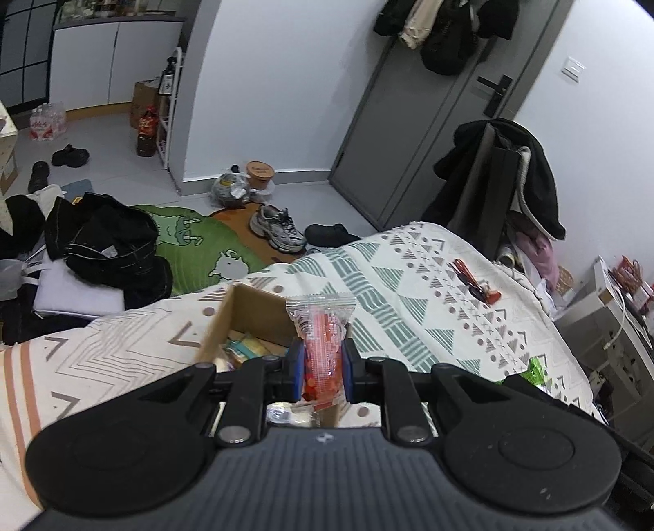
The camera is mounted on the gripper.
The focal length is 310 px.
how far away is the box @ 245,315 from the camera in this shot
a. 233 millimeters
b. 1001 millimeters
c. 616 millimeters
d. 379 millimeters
d.
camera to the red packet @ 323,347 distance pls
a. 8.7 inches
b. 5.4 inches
b.
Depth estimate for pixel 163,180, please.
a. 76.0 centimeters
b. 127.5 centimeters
b.
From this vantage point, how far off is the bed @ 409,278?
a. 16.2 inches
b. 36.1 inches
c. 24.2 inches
c.
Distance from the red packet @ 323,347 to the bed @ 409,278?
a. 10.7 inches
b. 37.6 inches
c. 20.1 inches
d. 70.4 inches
c.
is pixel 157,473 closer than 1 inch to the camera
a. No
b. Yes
a.
